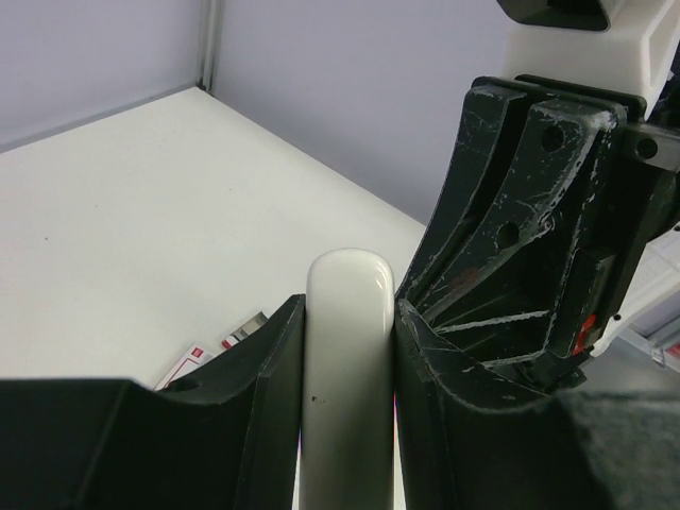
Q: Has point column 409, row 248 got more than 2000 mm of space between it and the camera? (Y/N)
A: N
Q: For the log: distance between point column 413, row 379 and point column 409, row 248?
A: about 629 mm
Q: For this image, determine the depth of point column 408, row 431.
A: about 102 mm
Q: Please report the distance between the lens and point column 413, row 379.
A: about 92 mm
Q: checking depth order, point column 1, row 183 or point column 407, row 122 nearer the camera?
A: point column 1, row 183
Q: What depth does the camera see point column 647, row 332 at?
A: about 756 mm
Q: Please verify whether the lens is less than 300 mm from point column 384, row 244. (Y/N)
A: N
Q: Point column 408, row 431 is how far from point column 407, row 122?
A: about 710 mm
